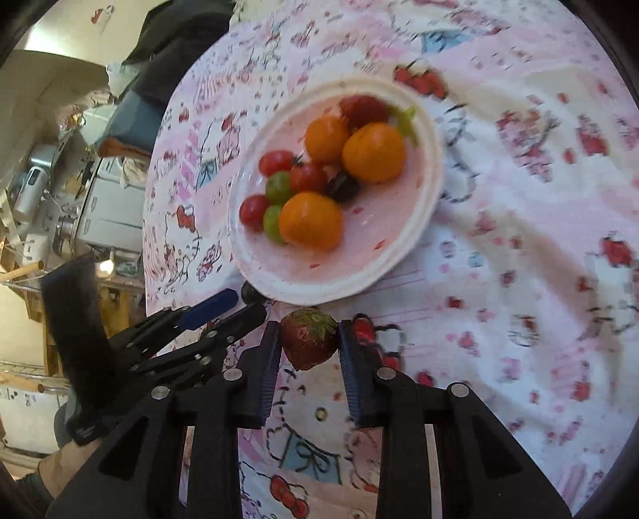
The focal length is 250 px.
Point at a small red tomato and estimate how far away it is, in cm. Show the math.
Location: (254, 208)
Opposite edges: (248, 227), (258, 195)
Span in the image = √((258 - 248)² + (227 - 195)²) = 34 px
Actual span ≈ 3.0 cm
Depth = focal length × actual span / span in the image = 250 × 3.0 / 34 = 22.1 cm
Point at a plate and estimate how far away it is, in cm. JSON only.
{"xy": [387, 218], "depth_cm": 15.6}
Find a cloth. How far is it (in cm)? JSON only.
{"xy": [513, 298], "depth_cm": 9.5}
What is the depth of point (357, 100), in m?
0.141
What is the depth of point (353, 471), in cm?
11.4
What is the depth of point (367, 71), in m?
0.166
